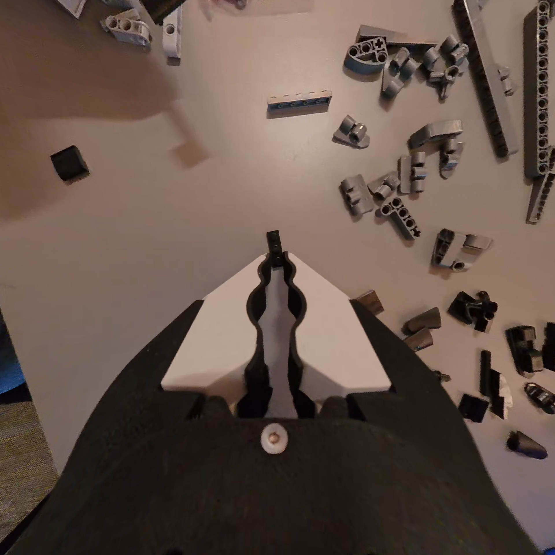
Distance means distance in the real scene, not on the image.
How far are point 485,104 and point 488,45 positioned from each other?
0.032m

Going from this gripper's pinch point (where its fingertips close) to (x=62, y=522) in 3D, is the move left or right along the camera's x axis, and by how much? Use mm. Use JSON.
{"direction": "left", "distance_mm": 38}

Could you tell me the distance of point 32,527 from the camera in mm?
41

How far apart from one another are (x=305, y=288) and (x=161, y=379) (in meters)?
0.062

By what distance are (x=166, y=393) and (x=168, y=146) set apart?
151mm

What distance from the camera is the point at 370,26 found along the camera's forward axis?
5.53 inches

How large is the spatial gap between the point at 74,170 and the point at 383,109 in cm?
20.0

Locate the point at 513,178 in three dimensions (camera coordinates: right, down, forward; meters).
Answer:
(0.159, -0.067, 0.157)

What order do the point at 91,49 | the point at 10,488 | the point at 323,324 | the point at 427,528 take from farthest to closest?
the point at 10,488 > the point at 91,49 > the point at 323,324 > the point at 427,528

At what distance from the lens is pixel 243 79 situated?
149 mm

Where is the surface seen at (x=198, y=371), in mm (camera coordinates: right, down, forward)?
(-23, 27, 67)

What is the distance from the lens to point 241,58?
0.485 ft

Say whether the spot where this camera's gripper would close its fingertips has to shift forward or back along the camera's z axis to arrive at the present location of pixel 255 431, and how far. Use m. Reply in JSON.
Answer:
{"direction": "back", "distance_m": 0.102}

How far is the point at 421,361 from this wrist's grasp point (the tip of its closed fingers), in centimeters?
10.1

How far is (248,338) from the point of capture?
0.254 feet

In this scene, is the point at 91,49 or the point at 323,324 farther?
the point at 91,49

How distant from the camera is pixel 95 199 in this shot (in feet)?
0.494

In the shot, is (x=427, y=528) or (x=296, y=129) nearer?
(x=427, y=528)

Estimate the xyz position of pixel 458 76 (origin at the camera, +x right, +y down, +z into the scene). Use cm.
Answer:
(11.8, -13.1, 15.2)

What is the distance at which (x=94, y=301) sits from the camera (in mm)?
154

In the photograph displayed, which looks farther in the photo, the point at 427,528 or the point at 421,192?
the point at 421,192

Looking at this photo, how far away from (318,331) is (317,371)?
0.052 feet

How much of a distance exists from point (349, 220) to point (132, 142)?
5.88 inches

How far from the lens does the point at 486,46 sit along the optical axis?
0.471 ft

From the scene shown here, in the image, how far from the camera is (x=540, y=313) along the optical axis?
0.162 meters

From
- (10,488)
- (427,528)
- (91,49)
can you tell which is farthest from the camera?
(10,488)

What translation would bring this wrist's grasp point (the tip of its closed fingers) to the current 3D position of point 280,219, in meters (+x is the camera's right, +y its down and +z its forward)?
(0.002, -0.024, 0.003)
